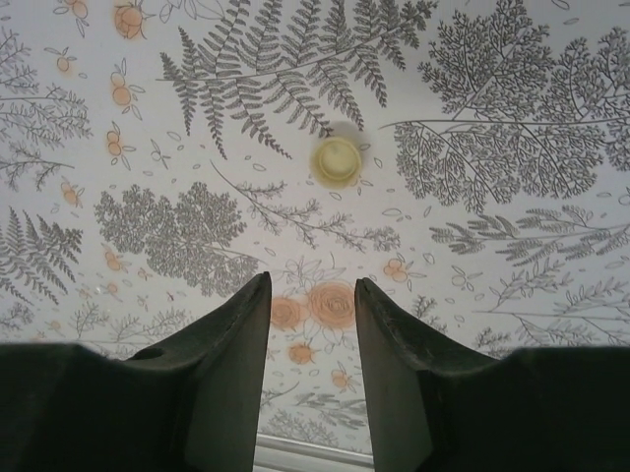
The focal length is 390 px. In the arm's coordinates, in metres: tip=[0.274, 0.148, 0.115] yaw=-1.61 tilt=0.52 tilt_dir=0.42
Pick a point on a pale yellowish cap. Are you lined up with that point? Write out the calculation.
Pale yellowish cap: pixel (336, 161)
Spot straight below the gripper: (355, 201)
Gap right in the picture ≈ -0.012 m
Gap up in the picture ≈ 0.025 m
Picture right, in the arm's axes = (cos(yaw), sin(yaw)) = (cos(-1.61), sin(-1.61)) = (-0.039, -0.999)
Picture up, in the arm's axes = (-sin(yaw), cos(yaw)) = (0.999, -0.039)
Move = gap right × picture right + gap up × picture up = -0.012 × (-0.039, -0.999) + 0.025 × (0.999, -0.039) = (0.025, 0.011) m
Target = tip + move = (0.274, 0.148) + (0.025, 0.011) = (0.299, 0.159) m
Distance to move = √(0.025² + 0.011²) = 0.027 m
Lined up (within 0.02 m)? 0.027 ≥ 0.02, so no
